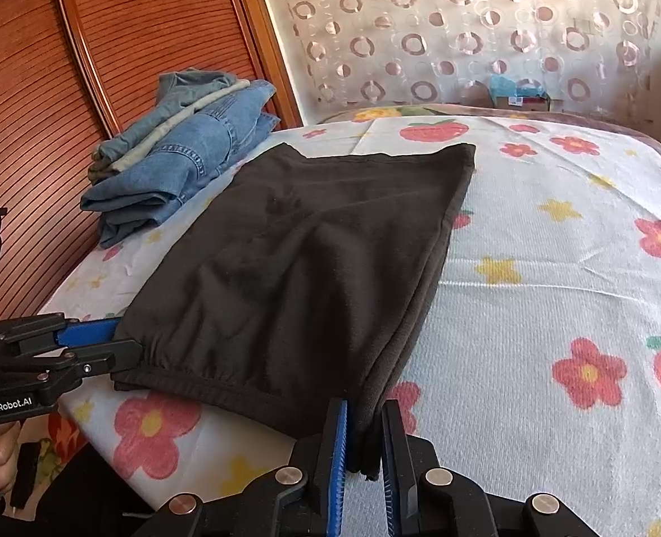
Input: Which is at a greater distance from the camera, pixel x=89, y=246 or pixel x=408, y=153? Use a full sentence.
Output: In this photo, of pixel x=89, y=246 and pixel x=408, y=153, the more distant one is pixel x=89, y=246.
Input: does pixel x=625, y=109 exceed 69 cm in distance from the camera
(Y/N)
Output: Y.
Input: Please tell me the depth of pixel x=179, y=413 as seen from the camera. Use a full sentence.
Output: From the viewpoint of this photo, pixel x=179, y=413 is 16.3 cm away.
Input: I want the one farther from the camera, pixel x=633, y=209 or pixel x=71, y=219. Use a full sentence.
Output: Comparing how far pixel x=633, y=209 and pixel x=71, y=219 are from the camera, the farther is pixel x=71, y=219.
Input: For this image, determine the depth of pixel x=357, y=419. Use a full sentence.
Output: Measured from the camera, pixel x=357, y=419 is 12.0 cm away.
